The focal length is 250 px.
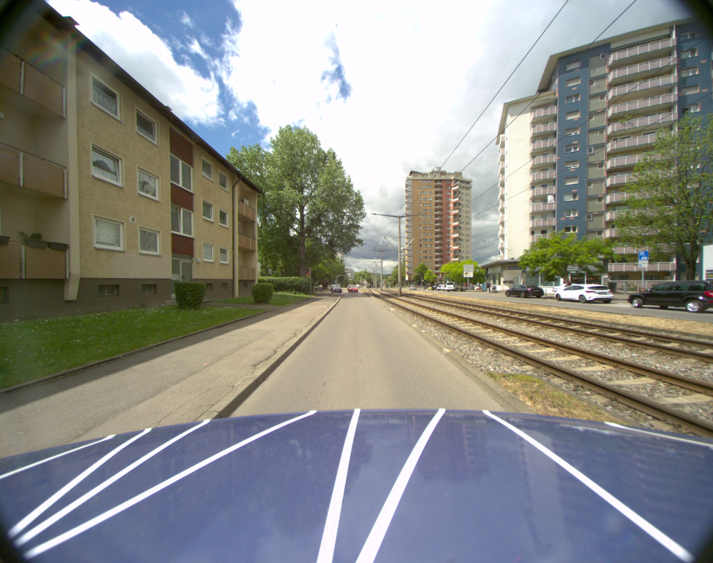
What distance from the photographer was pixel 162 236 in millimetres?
12862

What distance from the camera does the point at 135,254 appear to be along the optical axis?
37.1ft

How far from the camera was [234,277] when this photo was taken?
1973 cm

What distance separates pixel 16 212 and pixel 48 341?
6.01 m

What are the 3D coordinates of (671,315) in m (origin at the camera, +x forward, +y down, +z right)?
(12.85, 1.61, 16.10)

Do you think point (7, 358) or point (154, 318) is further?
point (154, 318)

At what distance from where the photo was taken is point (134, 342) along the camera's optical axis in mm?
6246

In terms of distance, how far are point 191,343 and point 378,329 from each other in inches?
220

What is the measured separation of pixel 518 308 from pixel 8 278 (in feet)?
71.7

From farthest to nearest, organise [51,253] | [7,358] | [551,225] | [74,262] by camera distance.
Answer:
1. [551,225]
2. [74,262]
3. [51,253]
4. [7,358]

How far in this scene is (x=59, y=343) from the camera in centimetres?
569

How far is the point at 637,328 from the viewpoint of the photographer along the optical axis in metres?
8.55

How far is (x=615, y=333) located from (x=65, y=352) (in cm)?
1461

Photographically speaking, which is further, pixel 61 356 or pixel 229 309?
pixel 229 309

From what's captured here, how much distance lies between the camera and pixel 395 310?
579 inches

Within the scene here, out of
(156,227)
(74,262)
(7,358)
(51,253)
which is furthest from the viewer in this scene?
(156,227)

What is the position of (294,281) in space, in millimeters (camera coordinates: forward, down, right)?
(27709, -369, -7067)

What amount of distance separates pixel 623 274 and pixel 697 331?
45630 mm

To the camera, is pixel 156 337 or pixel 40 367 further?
pixel 156 337

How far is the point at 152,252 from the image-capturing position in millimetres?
12387

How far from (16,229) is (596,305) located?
102 ft

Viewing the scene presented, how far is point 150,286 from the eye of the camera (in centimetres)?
1217

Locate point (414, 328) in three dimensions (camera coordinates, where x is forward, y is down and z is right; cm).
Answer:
(855, 149, 195)
